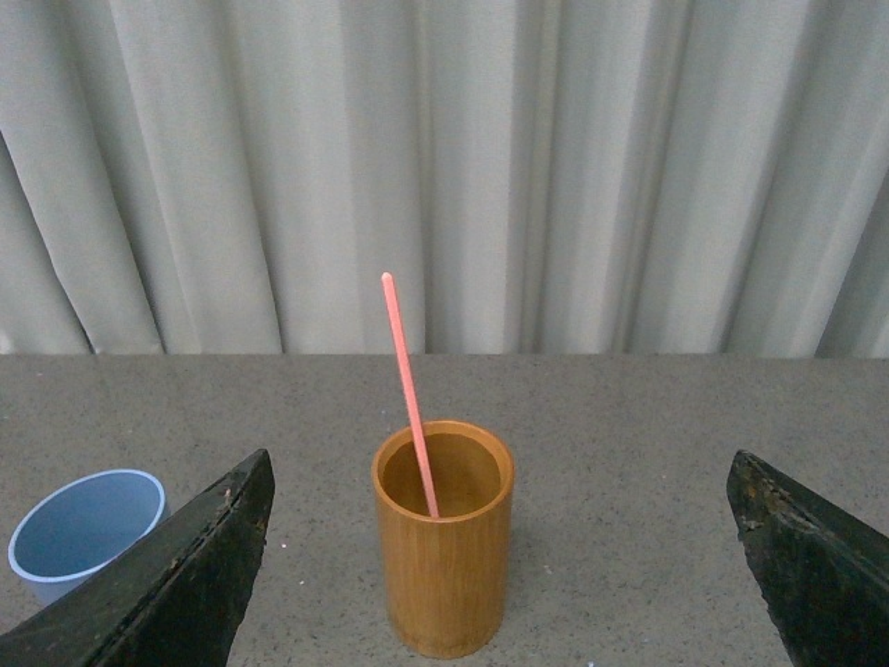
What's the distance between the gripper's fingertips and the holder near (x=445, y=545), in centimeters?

About 20.5 cm

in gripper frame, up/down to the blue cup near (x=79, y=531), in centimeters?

20.7 cm down

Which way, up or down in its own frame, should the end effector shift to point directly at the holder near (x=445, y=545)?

Down

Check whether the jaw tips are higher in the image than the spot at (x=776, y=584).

Yes

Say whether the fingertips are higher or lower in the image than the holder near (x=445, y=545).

Higher

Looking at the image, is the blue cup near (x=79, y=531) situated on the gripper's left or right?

Left

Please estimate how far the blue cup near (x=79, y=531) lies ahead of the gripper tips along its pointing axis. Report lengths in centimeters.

About 16.1 cm

